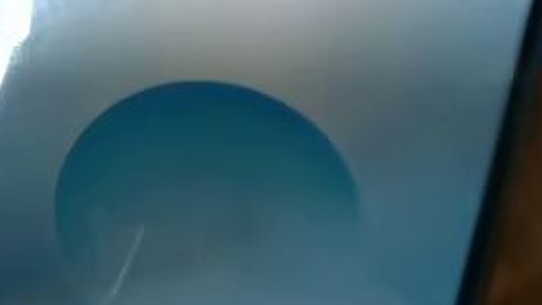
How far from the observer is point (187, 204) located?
3.62 inches

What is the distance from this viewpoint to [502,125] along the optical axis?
89 mm

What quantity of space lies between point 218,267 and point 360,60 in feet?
0.12

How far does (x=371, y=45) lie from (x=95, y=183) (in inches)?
1.69

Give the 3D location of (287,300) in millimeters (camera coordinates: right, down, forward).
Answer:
(2, 23, 99)

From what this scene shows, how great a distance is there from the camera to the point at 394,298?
10.0 cm

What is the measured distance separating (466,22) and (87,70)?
49 mm

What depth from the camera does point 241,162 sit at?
0.09 m

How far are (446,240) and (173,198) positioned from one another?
4.0 centimetres

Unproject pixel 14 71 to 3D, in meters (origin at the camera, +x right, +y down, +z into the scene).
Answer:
(-0.036, -0.011, 0.083)

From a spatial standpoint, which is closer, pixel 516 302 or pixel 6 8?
pixel 6 8

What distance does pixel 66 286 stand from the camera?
97mm

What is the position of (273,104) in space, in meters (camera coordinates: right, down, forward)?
(0.000, -0.006, 0.087)

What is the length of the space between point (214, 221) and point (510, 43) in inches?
1.78

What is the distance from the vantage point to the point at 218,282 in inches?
3.82

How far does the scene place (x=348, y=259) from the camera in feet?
0.32

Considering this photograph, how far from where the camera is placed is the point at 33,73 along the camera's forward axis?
0.274 feet

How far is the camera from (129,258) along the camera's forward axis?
0.311ft
